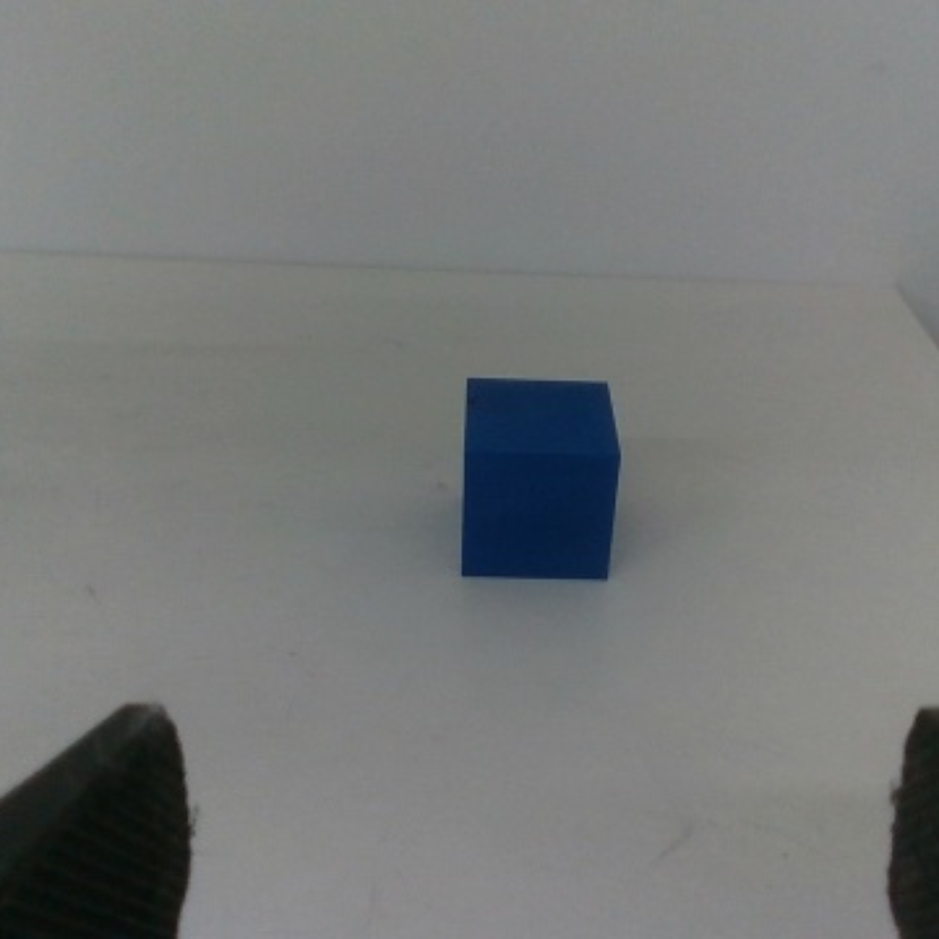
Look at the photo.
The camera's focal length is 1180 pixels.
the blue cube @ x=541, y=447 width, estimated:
1.9 inches.
